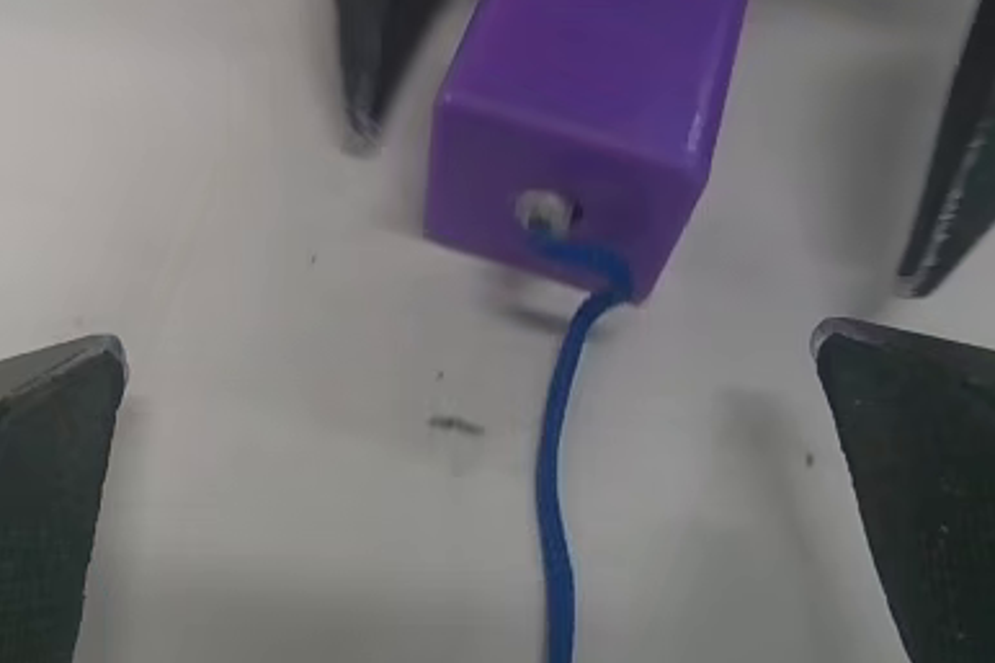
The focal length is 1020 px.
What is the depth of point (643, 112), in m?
0.10
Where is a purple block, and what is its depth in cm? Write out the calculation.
Position in the image: (591, 76)
Edges: (450, 73), (713, 147)
Span in pixels = √((713 − 450)² + (147 − 73)²) = 273 px
Actual span ≈ 2.8 cm
Depth = focal length × actual span ÷ span in pixels = 1020 × 2.8 ÷ 273 = 10.5 cm
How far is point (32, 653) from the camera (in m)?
0.07
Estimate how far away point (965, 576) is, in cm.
7.7
